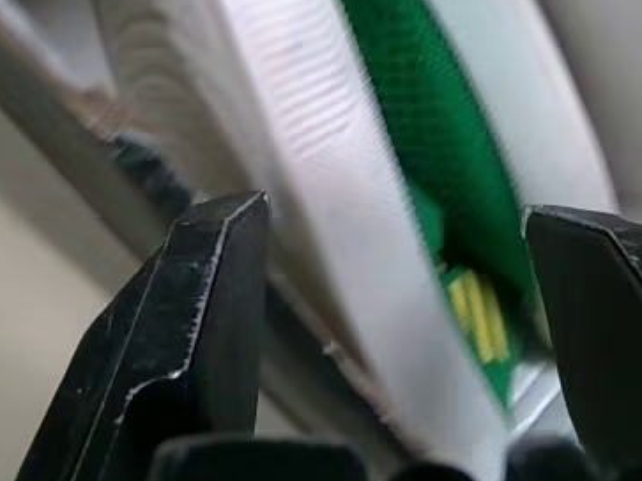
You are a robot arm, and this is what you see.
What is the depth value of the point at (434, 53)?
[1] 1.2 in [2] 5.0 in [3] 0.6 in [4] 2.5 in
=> 2
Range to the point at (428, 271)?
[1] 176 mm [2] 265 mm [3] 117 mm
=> 3
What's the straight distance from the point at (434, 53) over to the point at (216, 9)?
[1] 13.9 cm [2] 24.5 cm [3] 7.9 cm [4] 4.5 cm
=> 4
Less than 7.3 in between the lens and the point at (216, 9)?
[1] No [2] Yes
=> 2
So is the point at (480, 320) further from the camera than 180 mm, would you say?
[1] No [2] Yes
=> 1
